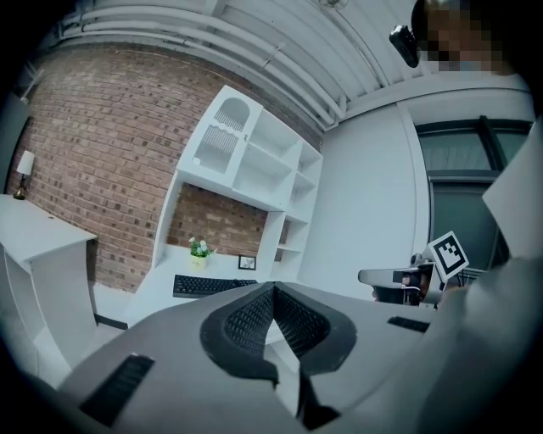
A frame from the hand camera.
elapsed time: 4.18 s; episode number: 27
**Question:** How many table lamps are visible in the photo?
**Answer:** There is one table lamp visible.

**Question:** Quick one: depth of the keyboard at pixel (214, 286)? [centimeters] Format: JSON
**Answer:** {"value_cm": 50.2}

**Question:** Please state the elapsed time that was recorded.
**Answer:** 4.18 s

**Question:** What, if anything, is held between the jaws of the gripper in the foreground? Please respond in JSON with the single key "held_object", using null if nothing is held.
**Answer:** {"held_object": null}

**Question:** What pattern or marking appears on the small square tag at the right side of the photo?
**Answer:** A black-and-white block marker pattern

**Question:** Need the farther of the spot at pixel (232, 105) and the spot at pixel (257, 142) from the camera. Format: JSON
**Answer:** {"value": "spot at pixel (257, 142)"}

